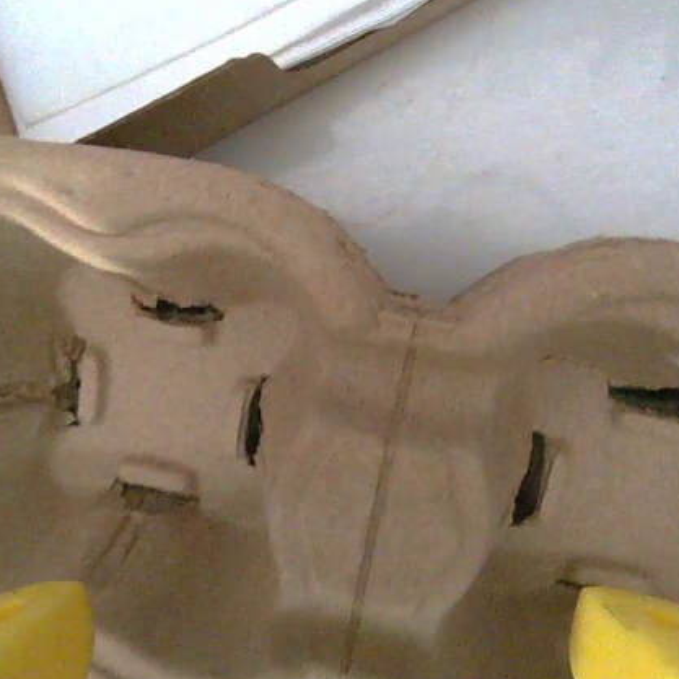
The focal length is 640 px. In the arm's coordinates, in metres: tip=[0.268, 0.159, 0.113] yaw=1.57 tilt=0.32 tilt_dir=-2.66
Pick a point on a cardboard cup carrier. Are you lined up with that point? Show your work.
Cardboard cup carrier: at (342, 468)
Where the gripper would land: (345, 565)
Offset right in the image: about -0.001 m
Offset up in the image: about 0.017 m
Image right, in the arm's axes = (cos(yaw), sin(yaw)) = (cos(1.57), sin(1.57)) = (0.001, 1.000)
Image up, in the arm's axes = (-sin(yaw), cos(yaw)) = (-1.000, 0.001)
Move = offset right * image right + offset up * image up = -0.001 * (0.001, 1.000) + 0.017 * (-1.000, 0.001) = (-0.017, -0.001) m
Target = tip + move = (0.268, 0.159) + (-0.017, -0.001) = (0.251, 0.158) m
Distance to move = sqrt((-0.017)^2 + (-0.001)^2) = 0.017 m
Lined up (within 0.02 m)? 0.017 < 0.02, so yes
